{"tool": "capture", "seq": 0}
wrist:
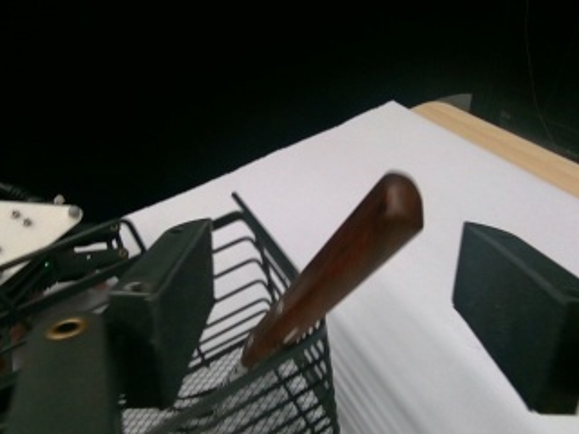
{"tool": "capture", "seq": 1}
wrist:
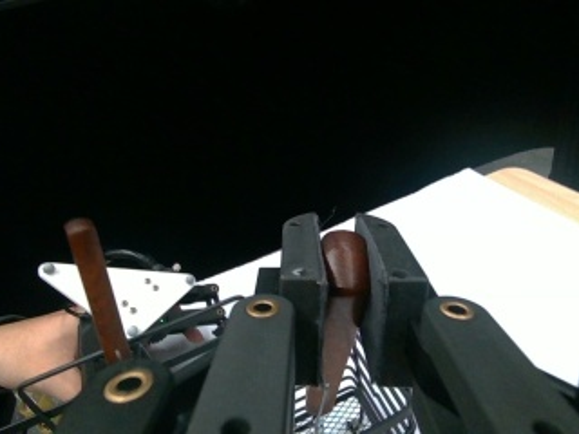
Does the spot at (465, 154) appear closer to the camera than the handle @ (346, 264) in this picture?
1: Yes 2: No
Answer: 2: No
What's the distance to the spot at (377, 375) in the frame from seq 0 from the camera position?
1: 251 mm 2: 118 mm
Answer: 1: 251 mm
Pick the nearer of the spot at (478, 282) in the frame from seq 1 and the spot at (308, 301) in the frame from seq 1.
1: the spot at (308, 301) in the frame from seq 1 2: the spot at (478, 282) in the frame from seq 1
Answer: 1: the spot at (308, 301) in the frame from seq 1
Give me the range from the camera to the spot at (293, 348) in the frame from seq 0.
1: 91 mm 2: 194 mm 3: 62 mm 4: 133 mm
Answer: 4: 133 mm
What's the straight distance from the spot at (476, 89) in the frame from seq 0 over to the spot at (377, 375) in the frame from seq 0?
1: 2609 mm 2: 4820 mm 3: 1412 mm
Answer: 3: 1412 mm
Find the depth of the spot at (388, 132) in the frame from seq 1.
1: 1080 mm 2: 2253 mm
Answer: 1: 1080 mm
